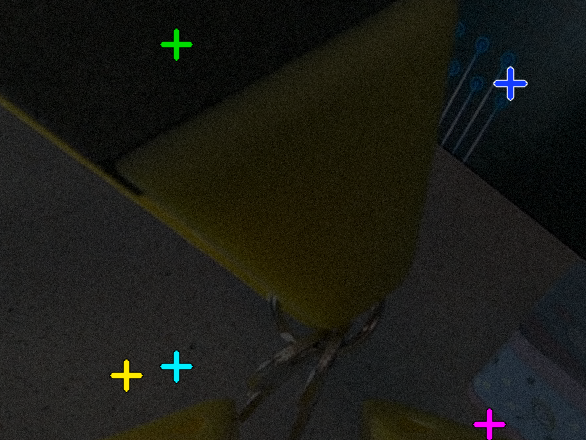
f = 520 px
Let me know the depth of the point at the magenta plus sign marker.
Roughly 35.5cm.

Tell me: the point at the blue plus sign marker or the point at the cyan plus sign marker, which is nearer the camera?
The point at the cyan plus sign marker.

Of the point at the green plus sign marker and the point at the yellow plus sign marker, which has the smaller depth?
The point at the green plus sign marker.

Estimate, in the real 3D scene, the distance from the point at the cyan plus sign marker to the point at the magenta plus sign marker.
Roughly 21.9cm.

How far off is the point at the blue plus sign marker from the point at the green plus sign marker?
Roughly 60.3cm.

